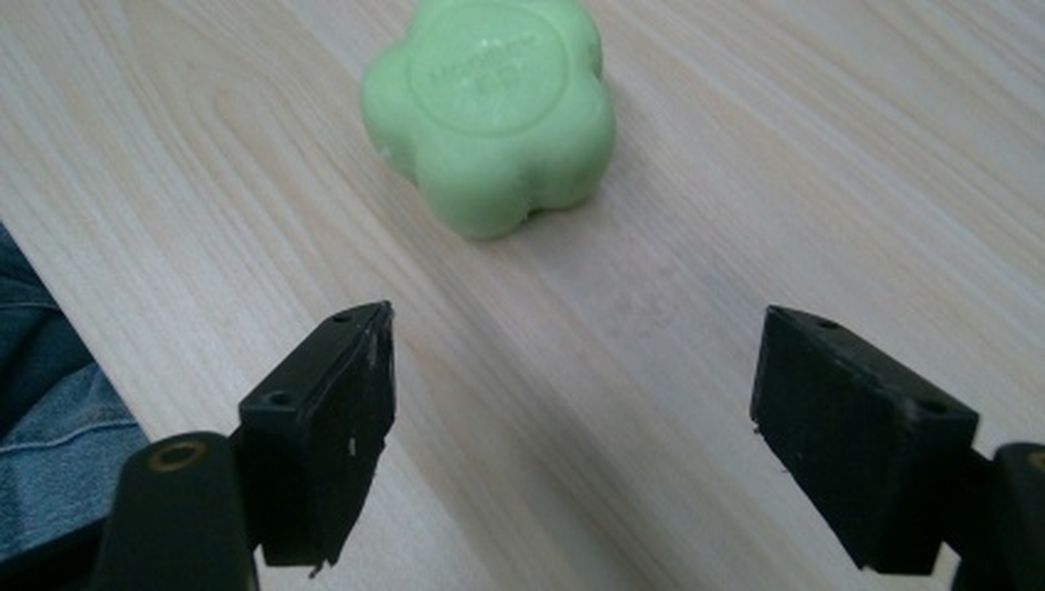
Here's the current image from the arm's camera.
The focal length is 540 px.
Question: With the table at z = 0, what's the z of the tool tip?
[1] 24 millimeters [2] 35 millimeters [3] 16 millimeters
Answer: [2]

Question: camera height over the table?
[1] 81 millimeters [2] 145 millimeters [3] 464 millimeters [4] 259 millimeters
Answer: [2]

